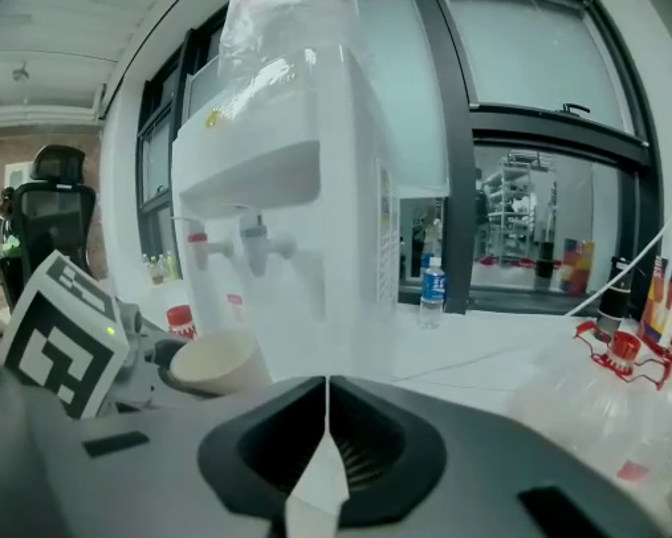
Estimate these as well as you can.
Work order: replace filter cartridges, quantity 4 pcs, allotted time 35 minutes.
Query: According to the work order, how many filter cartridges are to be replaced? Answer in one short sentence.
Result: The work order lists 4 pcs.
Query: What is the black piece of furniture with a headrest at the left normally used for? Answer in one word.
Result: Sitting
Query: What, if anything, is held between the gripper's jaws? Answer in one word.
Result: Nothing
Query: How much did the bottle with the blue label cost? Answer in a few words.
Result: Can't tell from the photo.
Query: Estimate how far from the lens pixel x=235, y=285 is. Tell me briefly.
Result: 26.4 cm, roughly.
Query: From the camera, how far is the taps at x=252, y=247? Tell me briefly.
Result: Estimated at 16.9 cm.
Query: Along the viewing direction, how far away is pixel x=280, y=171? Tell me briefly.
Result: Around 17.8 cm.
